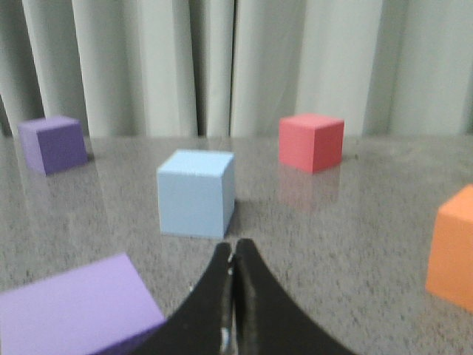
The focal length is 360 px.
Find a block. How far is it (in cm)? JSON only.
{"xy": [196, 179], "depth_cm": 31.4}
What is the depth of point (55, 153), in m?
0.483
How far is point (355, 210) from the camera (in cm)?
37.4
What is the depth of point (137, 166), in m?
0.508
